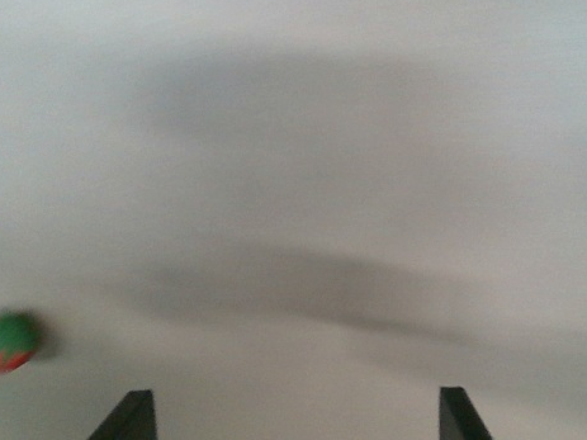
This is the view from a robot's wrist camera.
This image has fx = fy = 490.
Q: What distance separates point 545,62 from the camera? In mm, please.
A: 176 mm.
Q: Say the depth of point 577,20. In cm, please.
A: 17 cm.
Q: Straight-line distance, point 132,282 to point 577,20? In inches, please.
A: 9 in.
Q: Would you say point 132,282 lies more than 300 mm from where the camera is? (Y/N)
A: N.
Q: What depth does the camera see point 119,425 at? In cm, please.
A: 13 cm.
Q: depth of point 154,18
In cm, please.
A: 22 cm.
